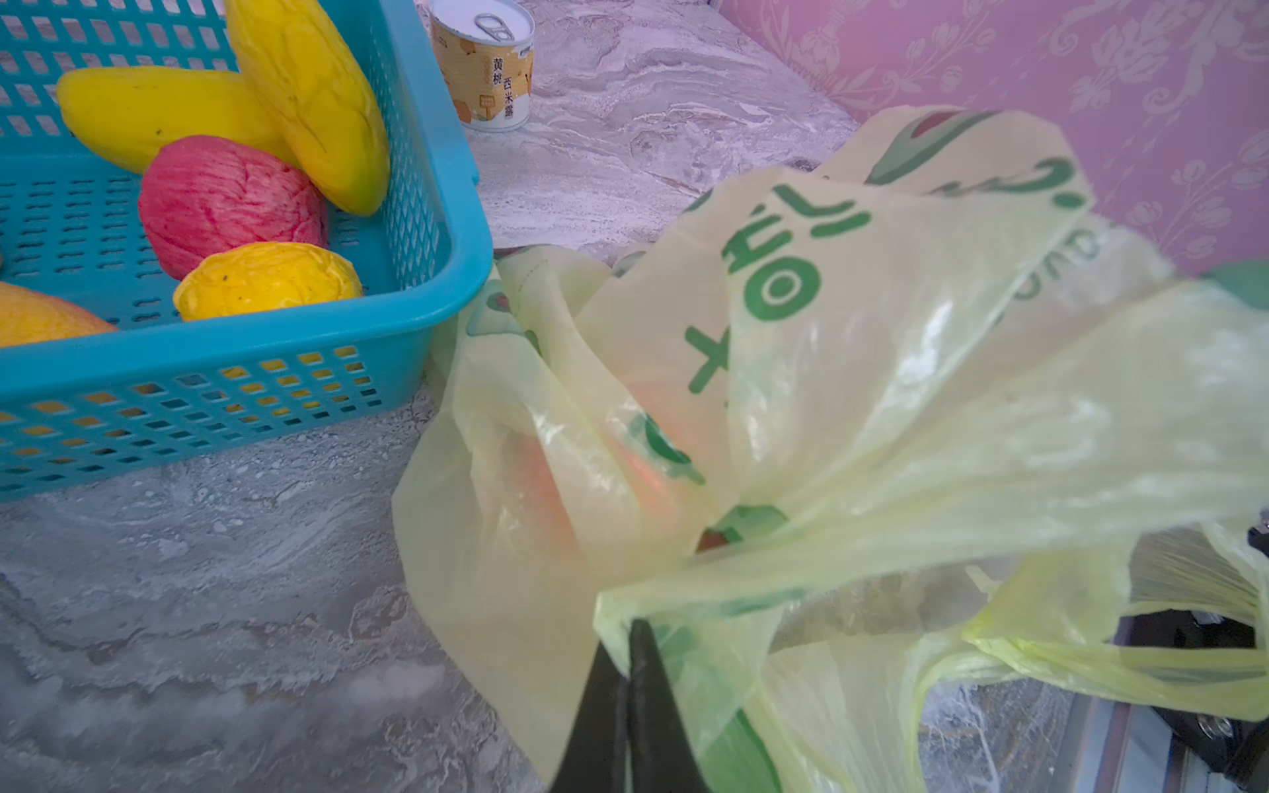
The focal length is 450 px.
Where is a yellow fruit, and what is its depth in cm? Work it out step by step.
Pixel: (297, 64)
Edges: (274, 122), (359, 69)
Apparent size = √((359 − 274)² + (122 − 69)²) = 100 px
Real size ≈ 4.8 cm
Depth = focal length × real size ÷ apparent size = 450 × 4.8 ÷ 100 = 21.6 cm
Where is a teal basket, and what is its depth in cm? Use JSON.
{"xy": [112, 403], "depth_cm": 13.8}
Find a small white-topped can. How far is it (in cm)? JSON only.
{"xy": [482, 31], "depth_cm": 31.8}
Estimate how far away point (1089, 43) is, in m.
0.432
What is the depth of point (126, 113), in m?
0.216
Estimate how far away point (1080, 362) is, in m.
0.062
